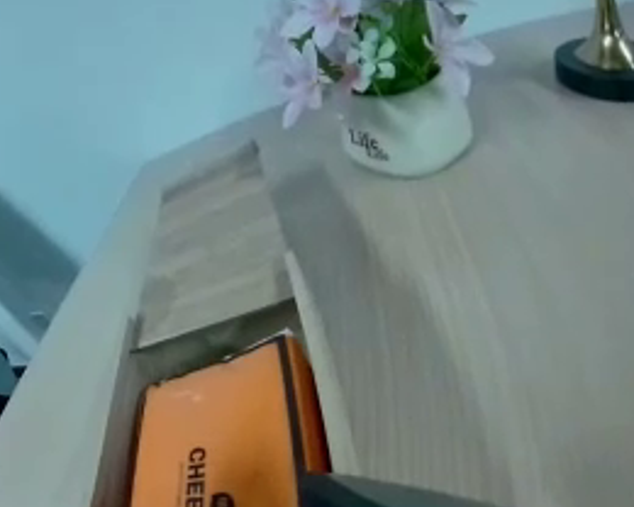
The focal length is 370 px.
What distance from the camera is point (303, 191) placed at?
40.6 cm

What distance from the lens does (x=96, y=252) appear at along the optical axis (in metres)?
0.46

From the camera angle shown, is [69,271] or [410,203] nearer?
[410,203]

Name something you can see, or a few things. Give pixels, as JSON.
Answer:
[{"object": "brass lamp", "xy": [605, 52]}]

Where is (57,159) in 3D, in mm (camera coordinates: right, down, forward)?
(-528, -222, 644)

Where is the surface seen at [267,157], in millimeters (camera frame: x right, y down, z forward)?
(-61, -128, 495)

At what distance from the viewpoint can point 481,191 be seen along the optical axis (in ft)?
1.06

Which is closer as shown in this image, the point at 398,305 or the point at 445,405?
the point at 445,405

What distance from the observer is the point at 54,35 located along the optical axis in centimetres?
49.9

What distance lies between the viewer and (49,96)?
1.849 ft

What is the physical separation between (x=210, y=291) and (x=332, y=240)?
0.14m

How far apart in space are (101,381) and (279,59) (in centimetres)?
32.2

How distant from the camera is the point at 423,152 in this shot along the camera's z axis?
0.35 meters

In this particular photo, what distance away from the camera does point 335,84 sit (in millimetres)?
281

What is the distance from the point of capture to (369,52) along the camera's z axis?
264 millimetres

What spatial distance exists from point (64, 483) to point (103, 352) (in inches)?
5.34

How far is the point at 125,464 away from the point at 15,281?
1.07 meters

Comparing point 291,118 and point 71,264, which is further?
point 71,264
